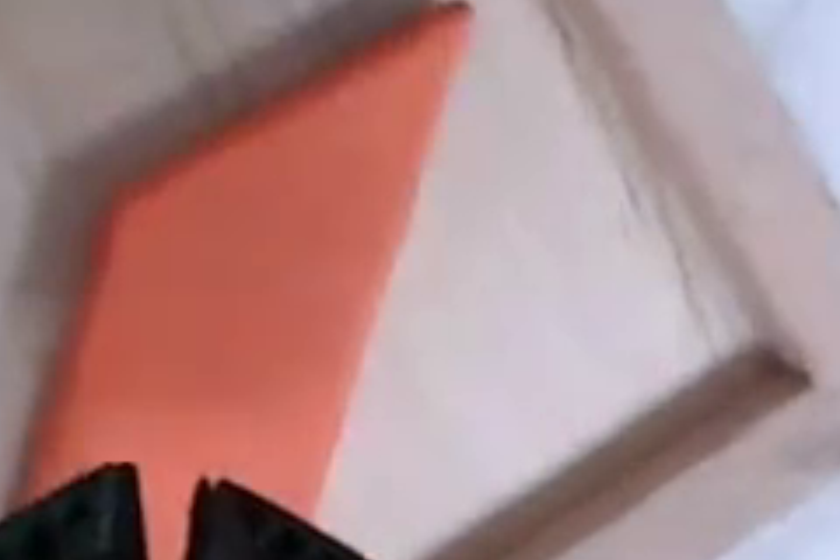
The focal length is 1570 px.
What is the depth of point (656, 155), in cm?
14.6
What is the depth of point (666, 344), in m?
0.15
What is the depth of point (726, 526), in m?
0.15
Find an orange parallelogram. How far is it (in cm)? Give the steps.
Position in the image: (253, 278)
Endpoints: (97, 241), (376, 331)
Apparent size = √((376 - 97)² + (331 - 241)²) = 293 px
Physical size ≈ 2.7 cm
Distance = focal length · physical size / apparent size = 1570 · 2.7 / 293 = 14.5 cm
